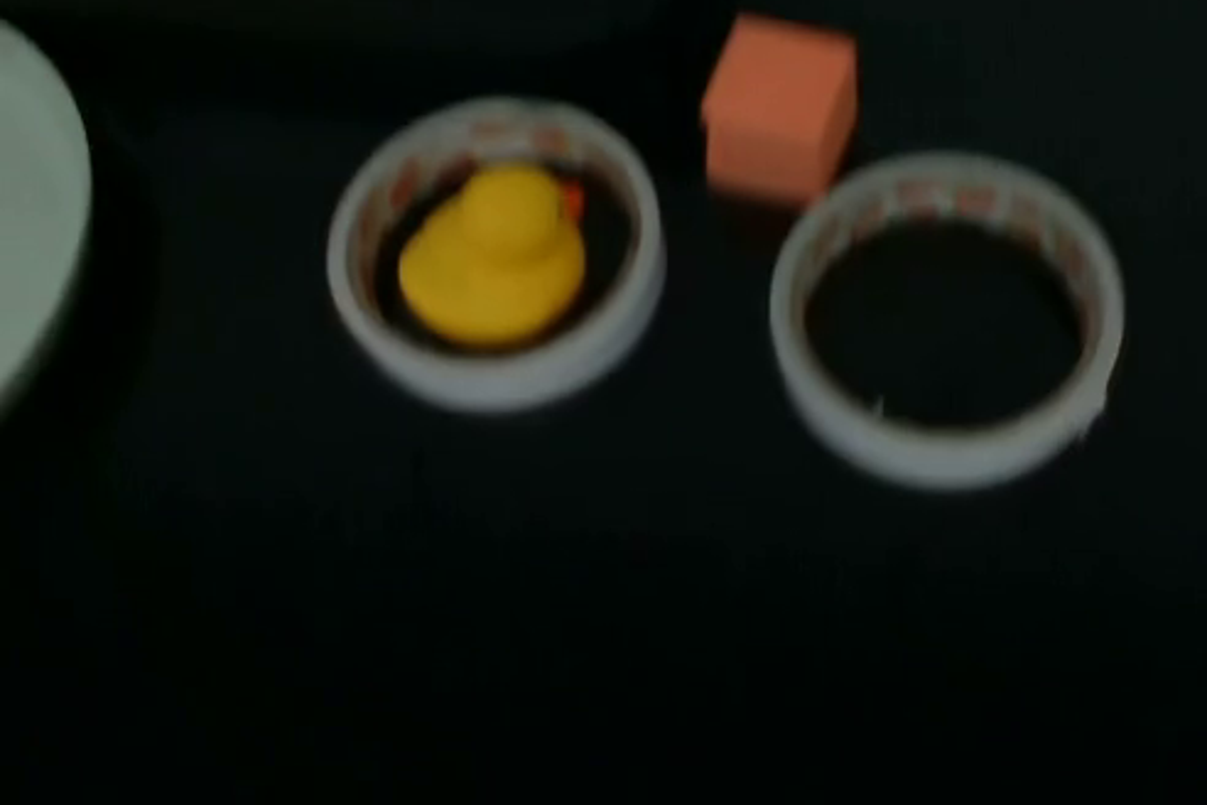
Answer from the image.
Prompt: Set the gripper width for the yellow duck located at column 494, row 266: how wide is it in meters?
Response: about 0.054 meters

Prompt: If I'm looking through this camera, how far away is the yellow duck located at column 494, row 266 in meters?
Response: about 0.408 meters

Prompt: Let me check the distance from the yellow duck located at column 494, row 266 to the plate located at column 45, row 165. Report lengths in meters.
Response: about 0.154 meters

